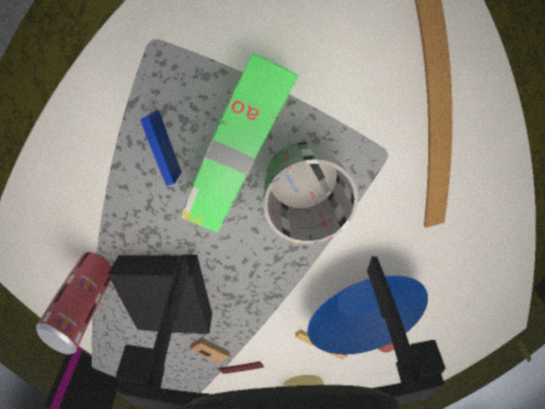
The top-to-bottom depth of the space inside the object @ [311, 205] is 2.1 in.
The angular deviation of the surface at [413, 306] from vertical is 48°.
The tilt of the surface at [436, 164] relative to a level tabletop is 1°.
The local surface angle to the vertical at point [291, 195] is 90°.
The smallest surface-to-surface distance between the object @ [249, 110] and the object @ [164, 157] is 0.7 in.
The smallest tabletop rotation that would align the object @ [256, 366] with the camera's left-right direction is 21°.
